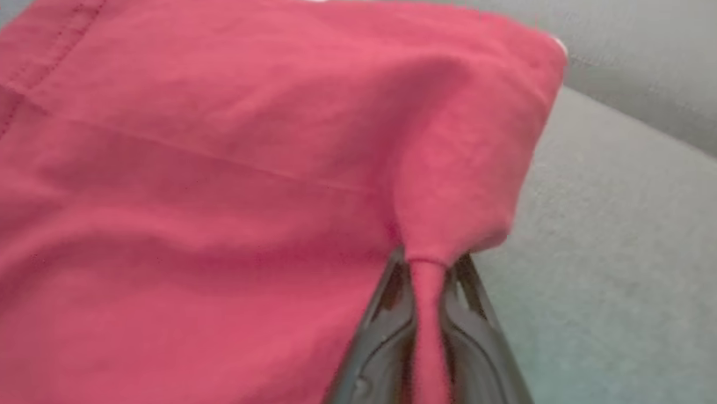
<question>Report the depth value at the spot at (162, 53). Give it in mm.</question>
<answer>127 millimetres</answer>
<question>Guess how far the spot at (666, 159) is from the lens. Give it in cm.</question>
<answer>23.9 centimetres</answer>
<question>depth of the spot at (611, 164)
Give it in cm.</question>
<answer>22.0 centimetres</answer>
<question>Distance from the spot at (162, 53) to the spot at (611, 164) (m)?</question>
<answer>0.212 metres</answer>
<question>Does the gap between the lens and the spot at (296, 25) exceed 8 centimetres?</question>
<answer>Yes</answer>
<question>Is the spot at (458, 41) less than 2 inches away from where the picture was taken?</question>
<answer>No</answer>
